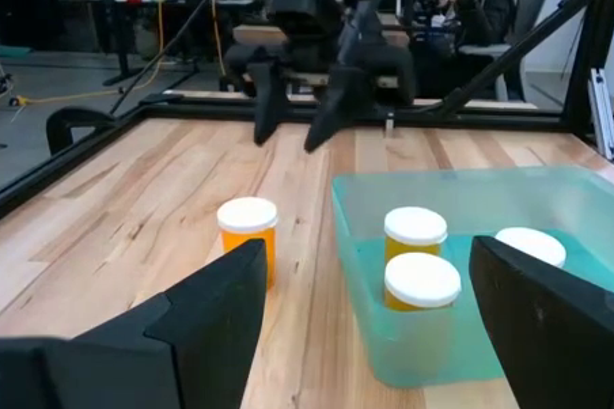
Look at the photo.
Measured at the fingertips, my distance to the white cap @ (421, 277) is 17.1 cm.
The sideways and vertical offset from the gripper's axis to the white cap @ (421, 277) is 4.3 cm to the right and 9.2 cm down.
